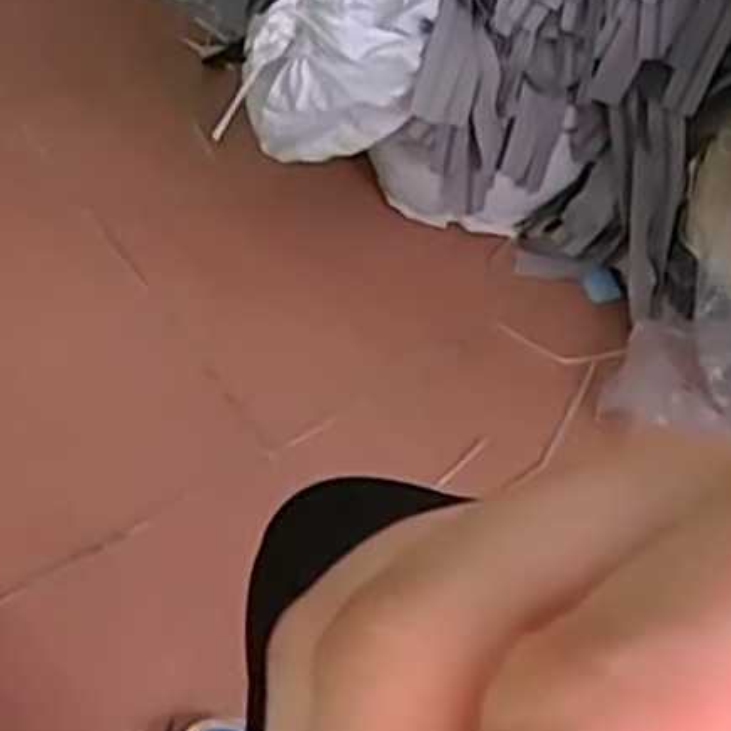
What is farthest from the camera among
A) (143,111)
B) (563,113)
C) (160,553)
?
(143,111)

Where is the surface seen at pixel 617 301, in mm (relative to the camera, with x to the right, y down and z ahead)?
(278, -70, 1275)

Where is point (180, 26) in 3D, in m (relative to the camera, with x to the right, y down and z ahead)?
(-0.232, -0.426, 1.450)

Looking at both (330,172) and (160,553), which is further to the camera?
(330,172)

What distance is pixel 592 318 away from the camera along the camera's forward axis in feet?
4.16

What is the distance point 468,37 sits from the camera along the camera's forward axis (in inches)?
44.60

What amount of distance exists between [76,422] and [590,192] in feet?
1.96

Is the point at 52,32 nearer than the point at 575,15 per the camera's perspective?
No

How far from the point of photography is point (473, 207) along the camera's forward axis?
126.7cm

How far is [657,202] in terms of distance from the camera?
1.24 meters

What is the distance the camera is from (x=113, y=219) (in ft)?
4.24

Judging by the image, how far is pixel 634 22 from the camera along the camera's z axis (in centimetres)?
114.0

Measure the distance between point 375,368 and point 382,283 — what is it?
0.11 meters

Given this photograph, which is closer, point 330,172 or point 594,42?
point 594,42

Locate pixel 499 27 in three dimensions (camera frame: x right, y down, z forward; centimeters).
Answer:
(13.2, -33.3, 114.4)

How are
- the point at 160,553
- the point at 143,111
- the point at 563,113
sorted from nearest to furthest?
the point at 160,553 → the point at 563,113 → the point at 143,111

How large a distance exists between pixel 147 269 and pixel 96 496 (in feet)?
0.89

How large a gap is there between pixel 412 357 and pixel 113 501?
1.113ft

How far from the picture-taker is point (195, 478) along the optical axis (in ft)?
3.69

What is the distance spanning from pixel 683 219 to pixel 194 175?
542mm

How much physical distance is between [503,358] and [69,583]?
1.624 ft

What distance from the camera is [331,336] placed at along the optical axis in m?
1.21

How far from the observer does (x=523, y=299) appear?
1267 mm
